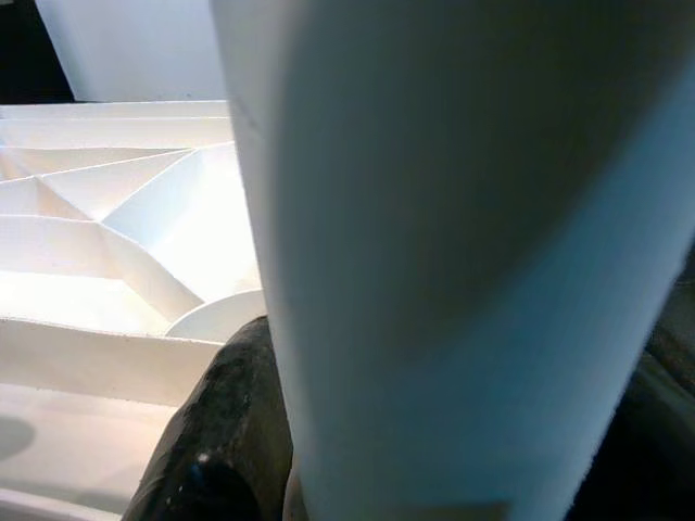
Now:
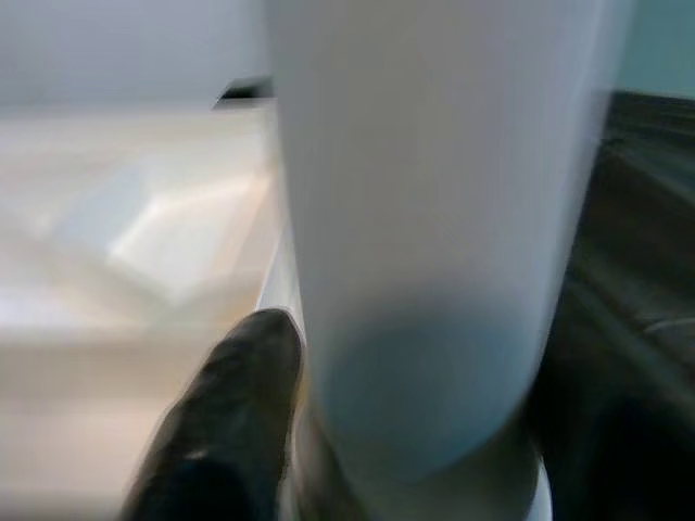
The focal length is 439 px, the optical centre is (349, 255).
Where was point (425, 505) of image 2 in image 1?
out of view
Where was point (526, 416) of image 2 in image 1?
out of view
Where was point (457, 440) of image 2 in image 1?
out of view
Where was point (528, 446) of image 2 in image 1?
out of view
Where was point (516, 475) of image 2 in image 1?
out of view
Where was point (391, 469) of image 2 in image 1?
out of view
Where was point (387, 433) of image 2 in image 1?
out of view
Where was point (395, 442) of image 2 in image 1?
out of view
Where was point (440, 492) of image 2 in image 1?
out of view
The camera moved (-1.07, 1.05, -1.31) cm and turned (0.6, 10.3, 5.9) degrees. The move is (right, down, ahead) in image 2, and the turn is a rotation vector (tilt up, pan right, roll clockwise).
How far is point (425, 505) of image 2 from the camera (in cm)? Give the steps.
Same point in image 1: out of view, so can't triangulate
Depth ≈ 6.6 cm
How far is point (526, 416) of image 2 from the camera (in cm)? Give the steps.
Same point in image 1: out of view, so can't triangulate
Depth ≈ 6.4 cm
